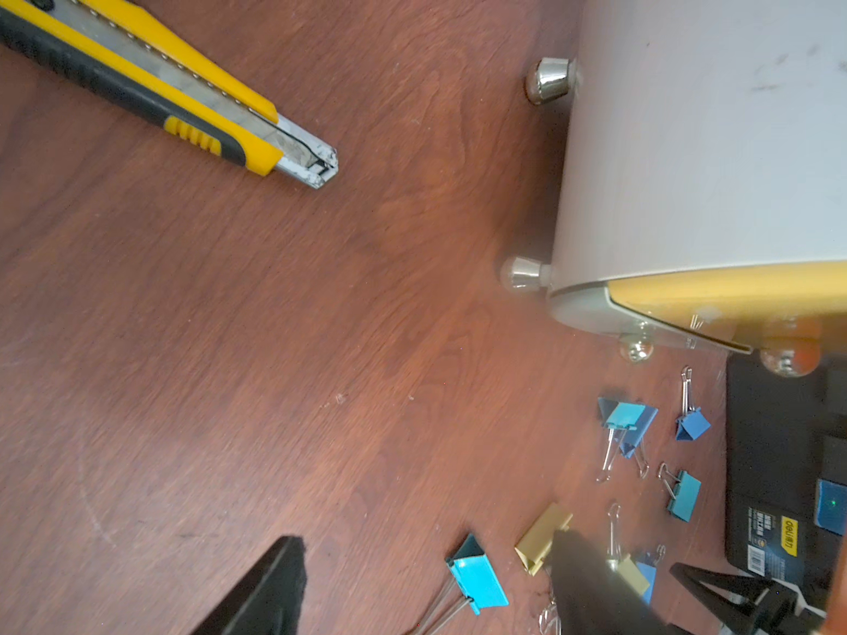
[request] Could you work out how far sideways the hand must move to line up with the yellow-and-black utility knife, in meters?
[reply] 0.112 m left, approximately.
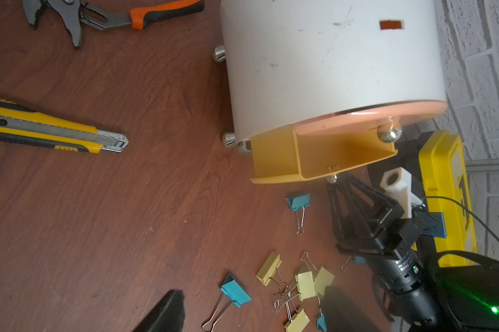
[request] Could you work out how far sideways the hand must move to line up with the yellow utility knife, in meters?
[reply] 0.218 m left, approximately.
